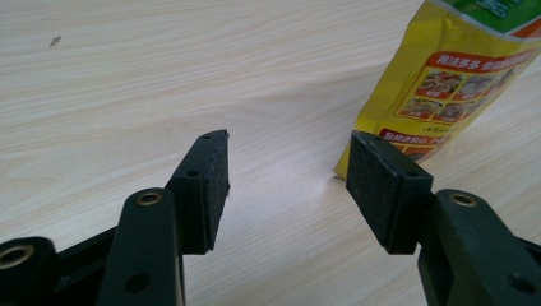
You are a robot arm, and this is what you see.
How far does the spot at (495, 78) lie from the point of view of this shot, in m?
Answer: 0.116 m
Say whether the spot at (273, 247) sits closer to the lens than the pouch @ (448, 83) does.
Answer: no
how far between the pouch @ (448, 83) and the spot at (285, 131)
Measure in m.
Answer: 0.109 m
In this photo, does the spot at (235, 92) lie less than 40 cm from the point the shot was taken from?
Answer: yes
